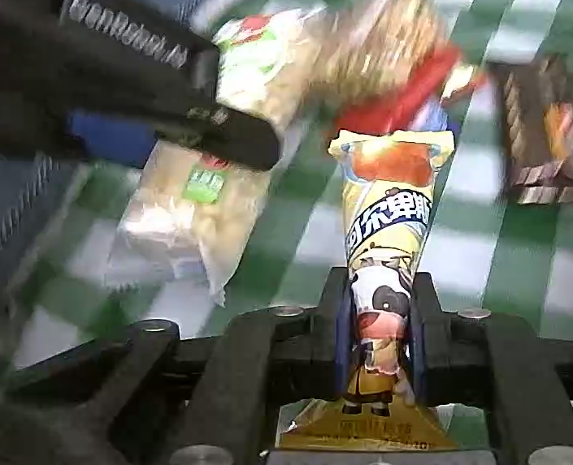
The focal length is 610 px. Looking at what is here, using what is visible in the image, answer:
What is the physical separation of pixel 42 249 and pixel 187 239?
0.161 metres

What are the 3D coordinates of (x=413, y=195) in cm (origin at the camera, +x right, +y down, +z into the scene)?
(3.2, -0.9, 15.0)

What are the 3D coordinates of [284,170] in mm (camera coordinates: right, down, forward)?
(-1, -35, 347)

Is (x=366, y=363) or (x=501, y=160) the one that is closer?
(x=366, y=363)

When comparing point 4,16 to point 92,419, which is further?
point 4,16

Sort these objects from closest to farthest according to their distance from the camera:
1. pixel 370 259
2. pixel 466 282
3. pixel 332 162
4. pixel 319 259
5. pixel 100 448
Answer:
pixel 100 448 → pixel 370 259 → pixel 466 282 → pixel 319 259 → pixel 332 162

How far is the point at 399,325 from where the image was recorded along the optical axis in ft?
0.396

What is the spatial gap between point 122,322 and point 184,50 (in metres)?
0.180

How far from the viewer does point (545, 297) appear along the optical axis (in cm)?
26.1

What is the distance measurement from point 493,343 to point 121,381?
0.177 feet

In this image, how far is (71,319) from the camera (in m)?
0.286

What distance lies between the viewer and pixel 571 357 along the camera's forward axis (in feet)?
0.272

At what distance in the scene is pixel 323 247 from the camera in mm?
309

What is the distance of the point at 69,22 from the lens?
12.5 cm

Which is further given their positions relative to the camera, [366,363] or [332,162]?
[332,162]

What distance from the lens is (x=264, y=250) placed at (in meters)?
0.316

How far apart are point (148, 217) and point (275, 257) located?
11.4 cm

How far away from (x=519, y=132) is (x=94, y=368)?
27.9 cm

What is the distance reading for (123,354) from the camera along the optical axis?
0.293ft

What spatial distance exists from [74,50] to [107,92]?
20mm

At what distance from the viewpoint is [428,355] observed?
0.094 meters

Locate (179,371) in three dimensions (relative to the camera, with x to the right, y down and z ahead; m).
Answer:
(-0.016, 0.021, 0.089)

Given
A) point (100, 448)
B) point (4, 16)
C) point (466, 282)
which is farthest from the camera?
point (466, 282)
